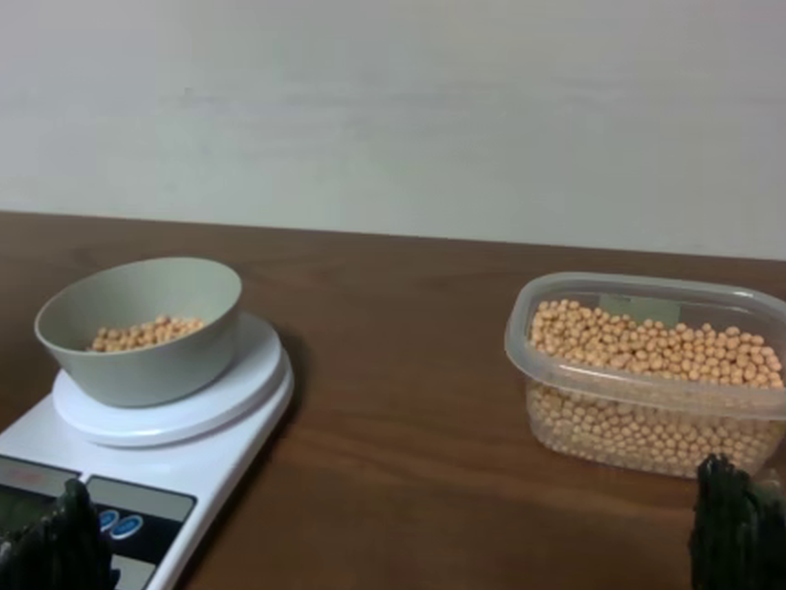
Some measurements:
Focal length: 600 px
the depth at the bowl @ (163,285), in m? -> 0.409 meters
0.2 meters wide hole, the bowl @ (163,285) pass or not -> yes
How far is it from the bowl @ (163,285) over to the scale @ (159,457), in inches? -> 5.2 inches
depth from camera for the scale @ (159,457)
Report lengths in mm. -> 329 millimeters
